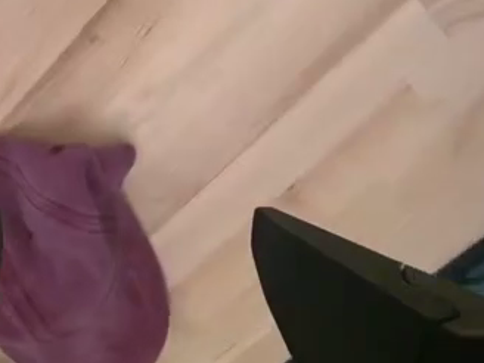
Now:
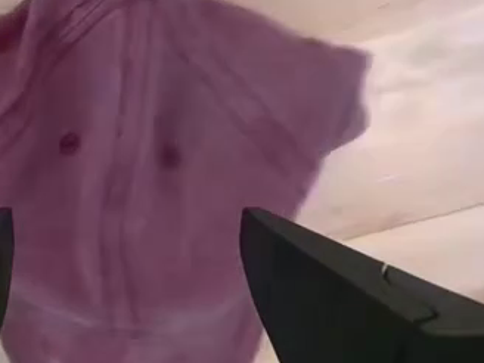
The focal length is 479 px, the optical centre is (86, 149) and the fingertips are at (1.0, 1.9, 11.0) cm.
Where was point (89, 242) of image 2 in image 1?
[9, 307]
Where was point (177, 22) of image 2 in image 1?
out of view
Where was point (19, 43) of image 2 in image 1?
out of view
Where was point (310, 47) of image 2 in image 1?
[53, 154]
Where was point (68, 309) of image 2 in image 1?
[19, 342]
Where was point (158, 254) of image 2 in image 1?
[49, 293]
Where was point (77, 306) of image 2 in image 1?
[24, 339]
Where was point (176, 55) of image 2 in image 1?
out of view
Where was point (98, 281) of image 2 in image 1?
[21, 323]
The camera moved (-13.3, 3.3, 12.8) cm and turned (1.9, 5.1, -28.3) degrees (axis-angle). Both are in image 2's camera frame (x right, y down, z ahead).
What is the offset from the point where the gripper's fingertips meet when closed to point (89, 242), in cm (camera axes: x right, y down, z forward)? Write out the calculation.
Match in image 1: (9, 307)
Lens distortion: small
With the camera's turn undone = (9, 307) rotated by (-1.9, -5.1, 28.3) degrees = (-107, 260)
Parallax in x = -107 − 89 = -196 px
Pixels from centre = -107 − 86 = -193 px
Depth = (focal length × move right − pixels from centre × move ahead) ÷ parallax = (479 × (-13.3) − (-193) × 12.8) ÷ (-196) = (-6370.7 − (-2470.4)) ÷ (-196) = -3900.3 ÷ (-196) = 19.9 cm
Right of the camera = (x − centre x) × depth ÷ focal length = (89 − 86) × 19.9 ÷ 479 = 0.1 cm
Down from the camera = (y − centre y) × depth ÷ focal length = (242 − 149) × 19.9 ÷ 479 = 3.9 cm
Offset = (right, down, depth) − fingertips = (0.1, 3.9, 19.9) − (1.0, 1.9, 11.0) = (-0.9, 2.0, 8.9) cm
Would closing now pinch that exact spot? no
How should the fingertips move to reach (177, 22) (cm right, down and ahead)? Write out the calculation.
Match in image 1: out of view, so can't triangulate
Depth ≈ 18.8 cm
Right of the camera = (x − centre x) × depth ÷ focal length = (177 − 86) × 18.8 ÷ 479 = 3.6 cm
Down from the camera = (y − centre y) × depth ÷ focal length = (22 − 149) × 18.8 ÷ 479 = -5.0 cm
Offset = (right, down, depth) − fingertips = (3.6, -5.0, 18.8) − (1.0, 1.9, 11.0) = (2.6, -6.9, 7.8) cm
Would closing now pinch that exact spot? no
